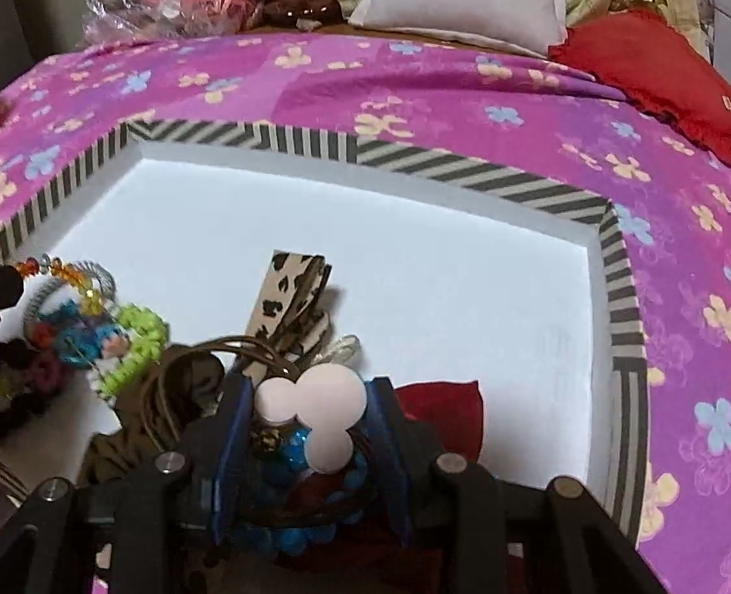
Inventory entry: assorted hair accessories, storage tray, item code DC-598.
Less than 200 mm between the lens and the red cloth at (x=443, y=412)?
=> Yes
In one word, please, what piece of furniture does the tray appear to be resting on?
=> Bed
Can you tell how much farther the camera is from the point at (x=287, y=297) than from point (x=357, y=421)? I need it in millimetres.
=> 30 mm
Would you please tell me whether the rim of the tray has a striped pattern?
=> Yes, it does.
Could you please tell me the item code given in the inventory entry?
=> The item code is DC-598.
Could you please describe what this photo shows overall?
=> A black gripper reaches over a shallow white tray with a striped rim, which holds a jumble of colourful accessories such as beaded bands, a leopard-print strip and dark red fabric. A pale piece made of three rounded discs sits between the gripper's jaws. The tray rests on a purple floral sheet, with a red ruffled item and a pale cushion-like item behind it.
